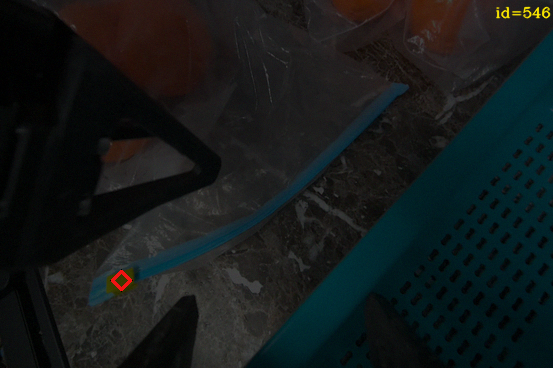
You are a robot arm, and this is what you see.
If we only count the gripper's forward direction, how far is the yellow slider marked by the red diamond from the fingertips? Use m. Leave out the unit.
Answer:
0.032
